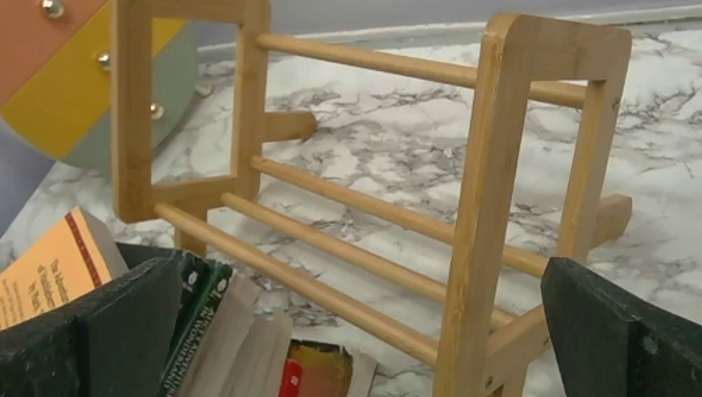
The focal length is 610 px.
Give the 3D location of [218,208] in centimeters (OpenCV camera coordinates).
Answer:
(-14.0, 1.1, 65.6)

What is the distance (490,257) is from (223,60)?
2.111 feet

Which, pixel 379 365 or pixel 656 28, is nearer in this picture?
pixel 379 365

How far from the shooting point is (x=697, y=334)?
0.297ft

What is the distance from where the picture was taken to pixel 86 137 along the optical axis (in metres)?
0.677

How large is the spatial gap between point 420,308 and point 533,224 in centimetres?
11.2

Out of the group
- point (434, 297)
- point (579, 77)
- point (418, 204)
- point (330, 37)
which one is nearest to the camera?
point (579, 77)

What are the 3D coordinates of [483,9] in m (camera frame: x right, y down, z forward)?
(0.143, -0.204, 0.645)

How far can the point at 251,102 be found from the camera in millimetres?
590

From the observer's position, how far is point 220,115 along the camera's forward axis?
2.491 ft

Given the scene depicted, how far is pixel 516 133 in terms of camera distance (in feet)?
0.910

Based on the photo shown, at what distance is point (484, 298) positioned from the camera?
298 mm

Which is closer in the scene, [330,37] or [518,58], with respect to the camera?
[518,58]

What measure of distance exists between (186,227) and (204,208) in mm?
75

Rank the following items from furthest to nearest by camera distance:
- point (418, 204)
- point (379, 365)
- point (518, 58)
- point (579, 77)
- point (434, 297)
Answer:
1. point (418, 204)
2. point (379, 365)
3. point (434, 297)
4. point (579, 77)
5. point (518, 58)

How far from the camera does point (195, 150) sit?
2.427 feet

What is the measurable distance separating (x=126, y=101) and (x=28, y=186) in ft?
1.547

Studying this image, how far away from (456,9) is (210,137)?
32.5 cm

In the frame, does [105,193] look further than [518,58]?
Yes

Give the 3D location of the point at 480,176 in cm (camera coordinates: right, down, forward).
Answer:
(5.8, -1.0, 26.9)

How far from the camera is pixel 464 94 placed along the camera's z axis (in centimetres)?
59.3

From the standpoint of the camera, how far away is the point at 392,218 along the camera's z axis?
0.493 meters

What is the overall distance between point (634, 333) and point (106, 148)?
689mm
